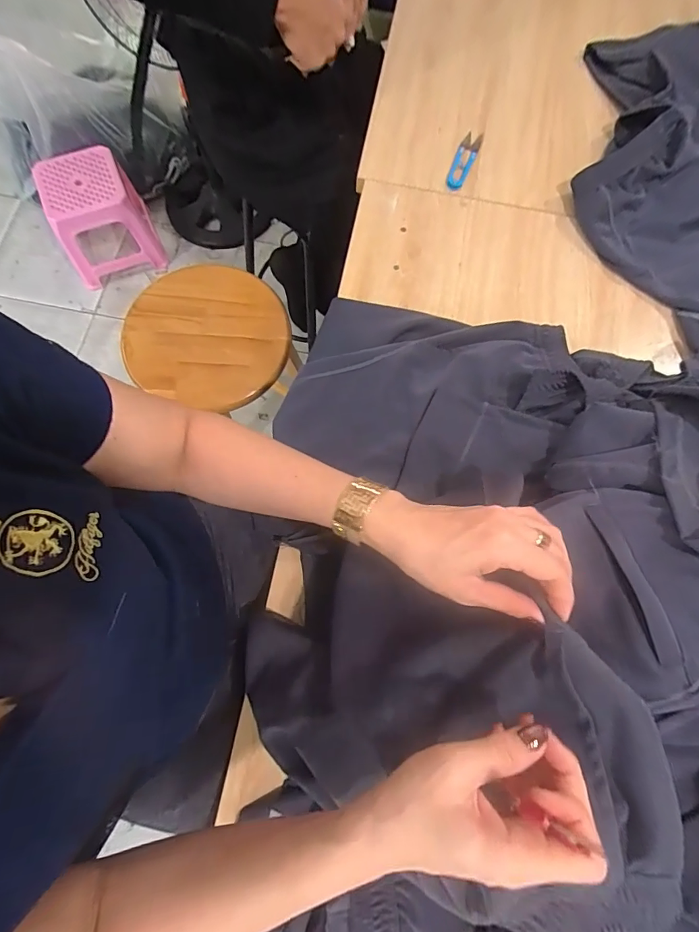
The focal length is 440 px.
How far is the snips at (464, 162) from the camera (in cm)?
69.1
